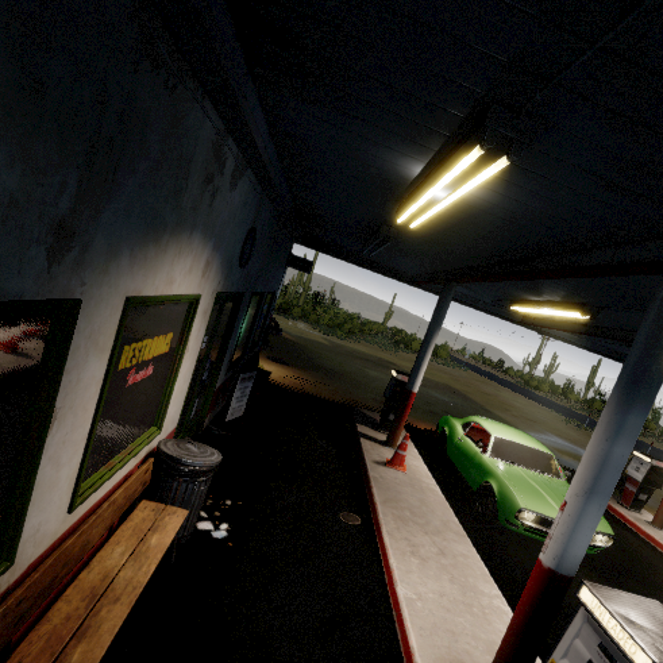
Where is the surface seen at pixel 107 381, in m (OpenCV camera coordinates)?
(-1.49, 0.35, 2.99)

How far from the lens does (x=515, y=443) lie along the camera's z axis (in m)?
8.51

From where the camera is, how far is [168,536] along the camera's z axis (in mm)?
3857

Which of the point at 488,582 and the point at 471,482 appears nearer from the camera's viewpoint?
the point at 488,582

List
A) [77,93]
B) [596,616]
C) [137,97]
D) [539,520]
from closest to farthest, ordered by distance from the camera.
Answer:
[77,93]
[137,97]
[596,616]
[539,520]

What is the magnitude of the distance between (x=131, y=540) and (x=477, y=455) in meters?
6.65

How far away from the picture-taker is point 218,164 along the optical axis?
12.9ft

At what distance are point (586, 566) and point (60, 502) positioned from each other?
8.07m

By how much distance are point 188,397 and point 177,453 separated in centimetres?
182

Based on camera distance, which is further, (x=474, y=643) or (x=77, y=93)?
(x=474, y=643)

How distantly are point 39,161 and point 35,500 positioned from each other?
75.1 inches

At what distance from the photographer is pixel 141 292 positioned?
3156 mm

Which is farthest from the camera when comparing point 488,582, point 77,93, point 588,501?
point 488,582

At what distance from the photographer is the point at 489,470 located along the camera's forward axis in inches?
302

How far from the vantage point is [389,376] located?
23036mm

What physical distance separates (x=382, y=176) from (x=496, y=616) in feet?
16.4

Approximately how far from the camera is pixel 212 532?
4874mm

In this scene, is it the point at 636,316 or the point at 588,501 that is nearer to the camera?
the point at 588,501

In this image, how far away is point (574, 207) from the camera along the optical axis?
345 cm

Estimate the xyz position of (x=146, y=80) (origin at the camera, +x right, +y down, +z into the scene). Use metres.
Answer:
(-0.93, -1.27, 2.40)

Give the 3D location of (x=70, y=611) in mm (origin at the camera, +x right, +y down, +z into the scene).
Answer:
(-1710, 1849, 2843)

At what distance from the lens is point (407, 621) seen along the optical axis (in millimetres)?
4052

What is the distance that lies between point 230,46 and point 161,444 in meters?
3.56
